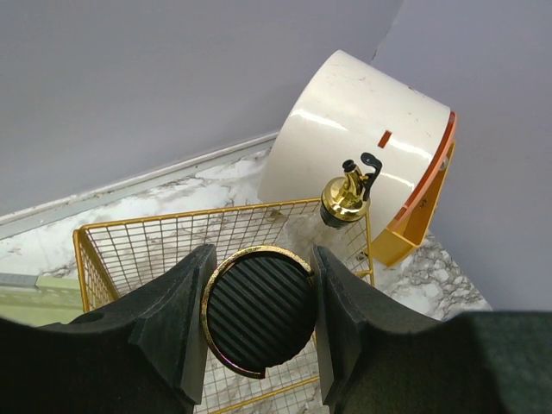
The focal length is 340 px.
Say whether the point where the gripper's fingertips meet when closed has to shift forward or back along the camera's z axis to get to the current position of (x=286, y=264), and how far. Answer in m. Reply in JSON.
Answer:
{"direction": "back", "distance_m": 0.030}

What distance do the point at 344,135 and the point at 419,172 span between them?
0.092 metres

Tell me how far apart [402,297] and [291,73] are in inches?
16.35

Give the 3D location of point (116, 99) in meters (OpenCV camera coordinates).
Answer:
(-0.198, -0.135, 0.407)

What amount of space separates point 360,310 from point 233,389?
420 millimetres

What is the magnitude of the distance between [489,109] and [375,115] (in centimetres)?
25.4

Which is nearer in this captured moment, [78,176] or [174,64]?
[174,64]

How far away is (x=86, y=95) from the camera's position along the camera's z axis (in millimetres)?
380

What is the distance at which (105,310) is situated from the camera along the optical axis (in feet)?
0.256

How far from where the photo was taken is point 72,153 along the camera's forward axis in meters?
0.442

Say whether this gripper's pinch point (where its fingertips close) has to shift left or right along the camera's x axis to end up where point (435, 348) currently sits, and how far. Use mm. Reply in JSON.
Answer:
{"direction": "right", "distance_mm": 26}

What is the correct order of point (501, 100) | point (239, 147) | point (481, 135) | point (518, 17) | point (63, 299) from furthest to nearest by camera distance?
point (239, 147), point (481, 135), point (501, 100), point (518, 17), point (63, 299)

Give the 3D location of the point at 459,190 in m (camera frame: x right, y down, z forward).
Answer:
(0.324, -0.038, 0.604)

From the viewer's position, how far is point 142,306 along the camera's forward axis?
0.264ft

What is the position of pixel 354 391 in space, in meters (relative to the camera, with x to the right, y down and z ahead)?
(0.016, 0.038, 0.070)

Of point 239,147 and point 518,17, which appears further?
point 239,147

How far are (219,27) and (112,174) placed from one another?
0.906 feet

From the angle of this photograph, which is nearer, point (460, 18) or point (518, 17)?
point (518, 17)

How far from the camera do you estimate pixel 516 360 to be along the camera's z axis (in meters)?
0.031

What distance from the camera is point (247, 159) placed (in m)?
0.625

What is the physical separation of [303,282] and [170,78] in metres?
0.390

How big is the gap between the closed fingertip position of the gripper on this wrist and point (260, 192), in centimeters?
32.8

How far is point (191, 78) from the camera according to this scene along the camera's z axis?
0.444 meters

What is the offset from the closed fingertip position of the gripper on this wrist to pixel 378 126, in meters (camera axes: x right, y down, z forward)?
(0.119, -0.115, 0.232)

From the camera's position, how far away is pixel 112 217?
19.95 inches

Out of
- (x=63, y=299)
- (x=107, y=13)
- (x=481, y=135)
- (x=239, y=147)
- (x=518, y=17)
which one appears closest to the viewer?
(x=107, y=13)

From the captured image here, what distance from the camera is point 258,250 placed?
0.392ft
